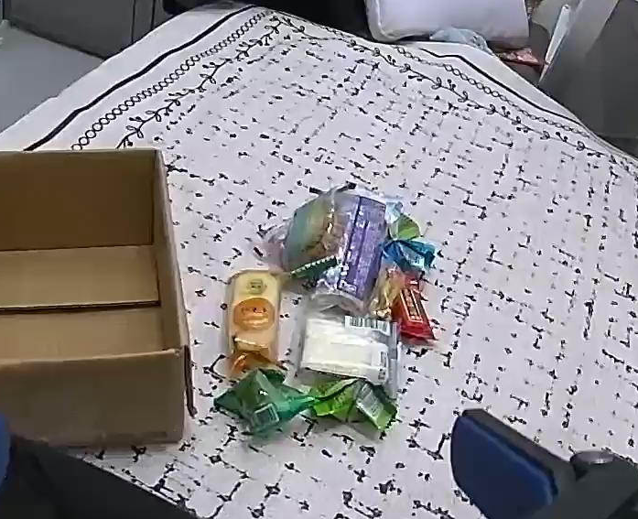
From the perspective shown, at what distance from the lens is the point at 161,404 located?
37.4 centimetres

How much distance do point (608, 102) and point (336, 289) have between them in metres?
0.95

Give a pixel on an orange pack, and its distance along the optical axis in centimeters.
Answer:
(254, 319), 46.7 centimeters

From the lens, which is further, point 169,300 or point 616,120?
point 616,120

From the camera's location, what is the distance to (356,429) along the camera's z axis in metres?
0.45

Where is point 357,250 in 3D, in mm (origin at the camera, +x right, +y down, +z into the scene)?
(30, -7, 533)

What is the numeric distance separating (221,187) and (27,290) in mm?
206

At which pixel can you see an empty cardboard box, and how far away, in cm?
[57,292], 48.1 cm

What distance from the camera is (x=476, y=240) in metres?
0.62

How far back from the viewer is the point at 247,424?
434 millimetres

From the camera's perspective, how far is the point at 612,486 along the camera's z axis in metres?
0.09

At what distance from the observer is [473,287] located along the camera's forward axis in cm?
56.8

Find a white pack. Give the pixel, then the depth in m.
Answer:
[345,351], 0.466 m

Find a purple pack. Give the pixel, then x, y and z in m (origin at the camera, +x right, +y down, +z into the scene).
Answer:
(354, 242), at (0.028, -0.014, 0.536)

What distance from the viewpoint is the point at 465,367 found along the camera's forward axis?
501 millimetres

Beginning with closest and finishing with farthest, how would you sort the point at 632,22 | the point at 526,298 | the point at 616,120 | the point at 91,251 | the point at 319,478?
1. the point at 319,478
2. the point at 91,251
3. the point at 526,298
4. the point at 632,22
5. the point at 616,120

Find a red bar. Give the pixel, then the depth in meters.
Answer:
(409, 315), 0.513 meters

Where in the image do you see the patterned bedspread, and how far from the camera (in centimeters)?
(514, 210), 66.7 centimeters

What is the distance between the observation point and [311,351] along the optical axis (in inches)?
18.43

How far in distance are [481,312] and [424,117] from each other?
0.987 feet

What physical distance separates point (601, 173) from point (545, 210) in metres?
0.14

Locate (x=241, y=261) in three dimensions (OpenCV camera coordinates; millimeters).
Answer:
(-63, 1, 548)

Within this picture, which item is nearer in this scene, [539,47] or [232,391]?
[232,391]
